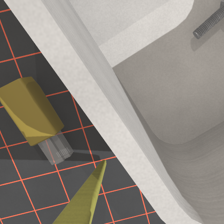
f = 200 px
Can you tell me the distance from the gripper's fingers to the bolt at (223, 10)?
8.8 cm.

